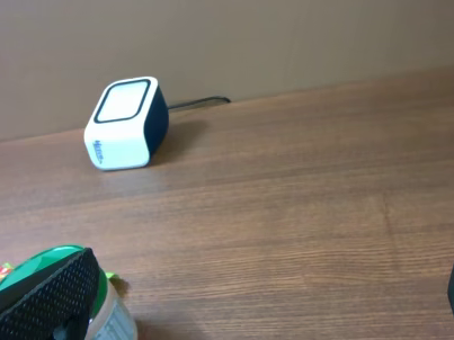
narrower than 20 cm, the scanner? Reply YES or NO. YES
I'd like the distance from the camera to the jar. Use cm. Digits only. 22.7
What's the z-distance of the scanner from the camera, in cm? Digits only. 48.3
